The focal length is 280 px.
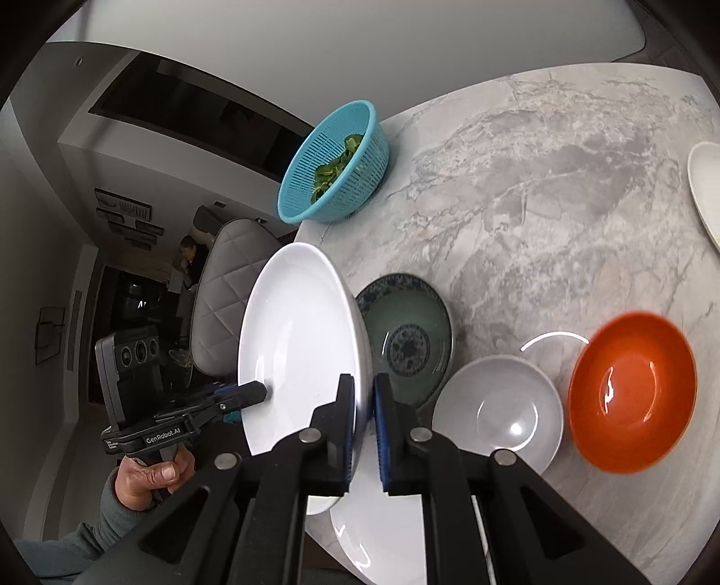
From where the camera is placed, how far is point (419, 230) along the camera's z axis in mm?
339

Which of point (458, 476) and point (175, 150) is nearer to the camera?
point (458, 476)

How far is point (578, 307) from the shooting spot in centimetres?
18.5

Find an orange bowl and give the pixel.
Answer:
(631,391)

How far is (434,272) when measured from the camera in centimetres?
31.0

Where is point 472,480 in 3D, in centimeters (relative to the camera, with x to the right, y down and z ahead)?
(3.2, 4.9, 6.5)

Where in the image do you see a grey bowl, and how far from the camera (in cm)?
(498,409), 22.1 cm

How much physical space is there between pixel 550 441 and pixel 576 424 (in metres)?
0.033

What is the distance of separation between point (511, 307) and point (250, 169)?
2107 mm

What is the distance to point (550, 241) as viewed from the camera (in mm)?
213

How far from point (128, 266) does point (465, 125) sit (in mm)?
4512

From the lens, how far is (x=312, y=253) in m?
0.155

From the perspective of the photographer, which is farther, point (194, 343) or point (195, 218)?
point (195, 218)

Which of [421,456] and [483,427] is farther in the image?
[483,427]

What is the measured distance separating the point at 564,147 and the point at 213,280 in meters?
0.866

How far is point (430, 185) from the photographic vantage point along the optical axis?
33.8 cm

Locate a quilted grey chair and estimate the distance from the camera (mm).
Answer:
(224, 293), 758 mm

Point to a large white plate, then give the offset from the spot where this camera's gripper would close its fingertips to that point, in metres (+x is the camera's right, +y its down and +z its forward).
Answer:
(292, 342), offset (-0.054, -0.013, 0.076)

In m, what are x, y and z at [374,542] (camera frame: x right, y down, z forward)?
(0.016, 0.280, 0.247)

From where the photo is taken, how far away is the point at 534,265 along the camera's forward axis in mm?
223

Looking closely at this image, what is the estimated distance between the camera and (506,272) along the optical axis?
0.244 m
